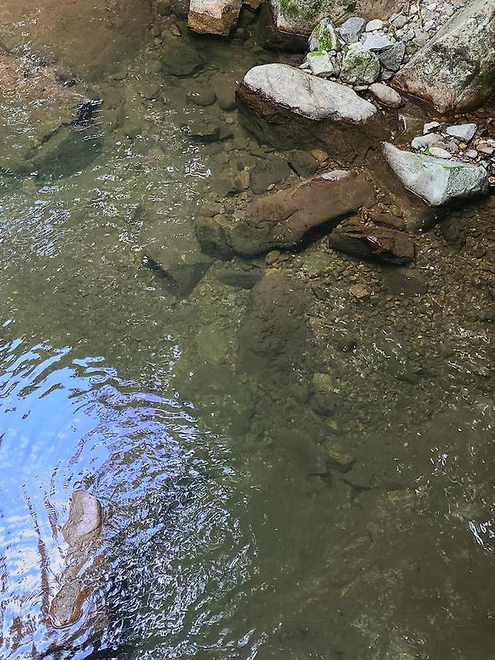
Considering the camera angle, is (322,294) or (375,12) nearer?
(322,294)

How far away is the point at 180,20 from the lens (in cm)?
594

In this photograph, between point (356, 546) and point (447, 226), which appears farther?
point (447, 226)

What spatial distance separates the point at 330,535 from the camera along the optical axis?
12.1 feet

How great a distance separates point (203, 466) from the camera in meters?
3.87

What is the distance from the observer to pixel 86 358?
13.8ft

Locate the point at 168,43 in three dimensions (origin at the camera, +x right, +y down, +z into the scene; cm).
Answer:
(-60, -213, 578)

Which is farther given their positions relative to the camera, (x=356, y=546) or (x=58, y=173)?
(x=58, y=173)

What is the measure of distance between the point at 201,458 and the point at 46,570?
903 millimetres

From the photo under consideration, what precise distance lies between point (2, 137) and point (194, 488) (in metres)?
2.78

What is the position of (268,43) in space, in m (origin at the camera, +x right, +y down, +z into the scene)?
(0.14, -2.11, 5.80)

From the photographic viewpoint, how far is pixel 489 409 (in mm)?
4113

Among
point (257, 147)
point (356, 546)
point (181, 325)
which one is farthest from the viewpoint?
point (257, 147)

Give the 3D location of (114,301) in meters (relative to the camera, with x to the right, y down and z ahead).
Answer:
(-0.77, -0.17, 4.44)

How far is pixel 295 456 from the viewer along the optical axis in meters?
3.92

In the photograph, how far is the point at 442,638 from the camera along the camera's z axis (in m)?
3.41

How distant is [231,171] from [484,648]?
3.07 metres

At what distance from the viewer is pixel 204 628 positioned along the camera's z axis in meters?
3.37

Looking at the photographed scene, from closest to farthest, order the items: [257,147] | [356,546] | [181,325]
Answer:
[356,546], [181,325], [257,147]

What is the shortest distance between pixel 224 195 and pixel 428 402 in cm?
181

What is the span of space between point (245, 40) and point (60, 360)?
3.00 m

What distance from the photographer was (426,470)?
12.8 ft

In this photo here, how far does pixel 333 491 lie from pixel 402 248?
1579 millimetres
